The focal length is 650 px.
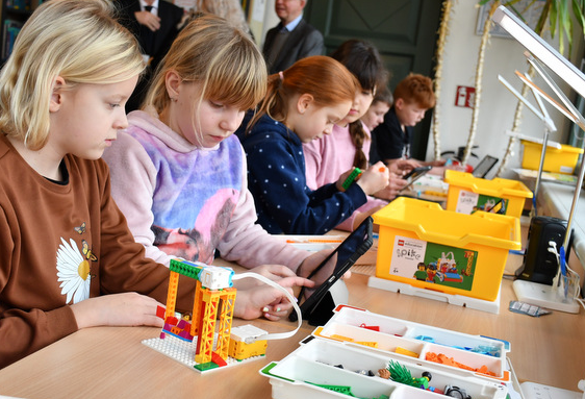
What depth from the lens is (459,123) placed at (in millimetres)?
4860

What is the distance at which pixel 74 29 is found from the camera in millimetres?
1082

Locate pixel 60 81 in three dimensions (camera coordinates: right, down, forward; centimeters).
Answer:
(-38, -19, 107)

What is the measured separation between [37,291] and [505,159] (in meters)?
3.89

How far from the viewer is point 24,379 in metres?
0.82

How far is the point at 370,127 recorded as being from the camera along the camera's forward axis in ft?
11.6

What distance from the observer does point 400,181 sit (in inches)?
119

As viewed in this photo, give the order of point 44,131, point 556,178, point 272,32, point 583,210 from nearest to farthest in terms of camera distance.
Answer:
point 44,131
point 583,210
point 556,178
point 272,32

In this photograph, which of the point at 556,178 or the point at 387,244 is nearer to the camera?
the point at 387,244

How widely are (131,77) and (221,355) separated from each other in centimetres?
52

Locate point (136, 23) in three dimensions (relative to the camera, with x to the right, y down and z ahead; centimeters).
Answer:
(-83, -94, 349)

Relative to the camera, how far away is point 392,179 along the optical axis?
3031 millimetres

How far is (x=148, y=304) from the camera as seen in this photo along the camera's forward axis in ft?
3.57

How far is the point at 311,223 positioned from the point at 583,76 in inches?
42.6

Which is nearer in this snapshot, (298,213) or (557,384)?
(557,384)

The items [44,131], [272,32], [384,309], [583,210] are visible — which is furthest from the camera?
[272,32]

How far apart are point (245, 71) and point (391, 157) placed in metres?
2.84

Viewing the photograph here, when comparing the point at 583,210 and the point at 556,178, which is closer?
the point at 583,210

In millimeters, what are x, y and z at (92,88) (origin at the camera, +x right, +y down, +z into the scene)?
(-335, -186, 1088)

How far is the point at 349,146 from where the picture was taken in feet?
9.78

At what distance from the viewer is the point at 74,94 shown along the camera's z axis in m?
1.08

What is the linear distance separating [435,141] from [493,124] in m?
0.46

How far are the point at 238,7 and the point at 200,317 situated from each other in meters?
2.59
